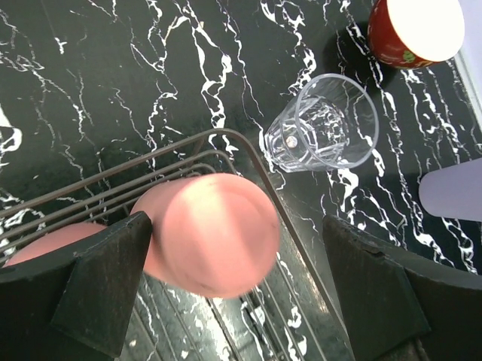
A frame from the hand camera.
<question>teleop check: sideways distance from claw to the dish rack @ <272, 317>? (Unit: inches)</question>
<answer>For the dish rack @ <272, 317>: 1.3in to the right.</answer>
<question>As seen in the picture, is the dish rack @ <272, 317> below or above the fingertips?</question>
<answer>The dish rack @ <272, 317> appears below the fingertips in the picture.</answer>
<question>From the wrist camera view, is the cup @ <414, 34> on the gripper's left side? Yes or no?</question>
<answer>No</answer>
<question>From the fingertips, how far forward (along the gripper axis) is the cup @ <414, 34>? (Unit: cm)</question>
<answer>Looks like 25.9cm.</answer>
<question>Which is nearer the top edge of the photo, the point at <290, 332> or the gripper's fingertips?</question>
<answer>The gripper's fingertips are closer to the top edge than the point at <290, 332>.</answer>
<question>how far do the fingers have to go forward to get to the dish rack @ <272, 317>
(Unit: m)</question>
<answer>That'd be 0.009m.</answer>
